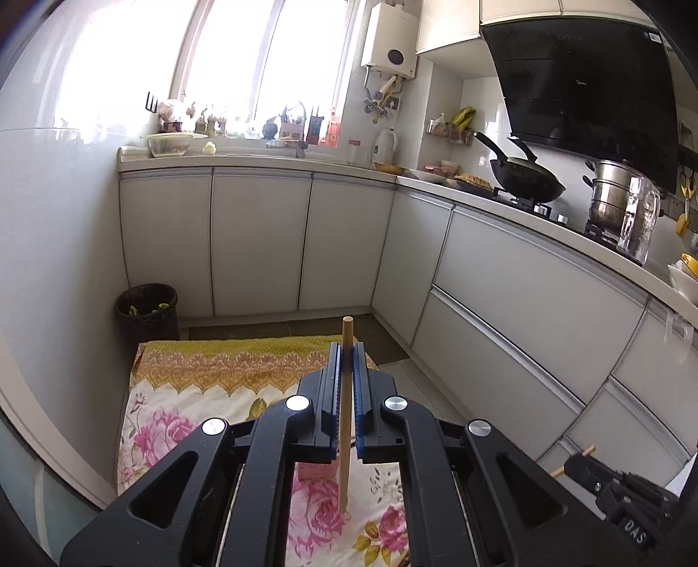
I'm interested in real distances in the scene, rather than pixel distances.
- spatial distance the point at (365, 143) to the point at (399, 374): 137.1 centimeters
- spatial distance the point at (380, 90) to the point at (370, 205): 88.8 centimeters
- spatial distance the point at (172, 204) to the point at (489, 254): 114.0 centimeters
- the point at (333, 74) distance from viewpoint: 137.5 centimeters
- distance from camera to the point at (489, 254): 77.0 centimeters
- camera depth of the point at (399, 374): 112.2 centimeters
